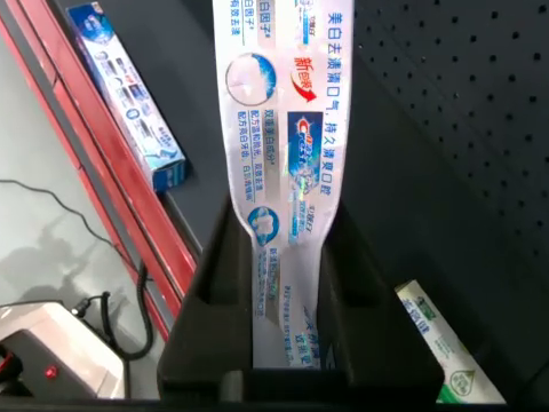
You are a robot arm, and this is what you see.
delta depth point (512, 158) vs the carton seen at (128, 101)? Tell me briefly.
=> Close to 2.3 inches.
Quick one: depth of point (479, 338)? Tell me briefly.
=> Depth: 14.1 inches.
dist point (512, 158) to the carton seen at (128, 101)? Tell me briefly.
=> About 14.4 inches.
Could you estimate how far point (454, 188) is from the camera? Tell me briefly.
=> 16.7 inches or so.
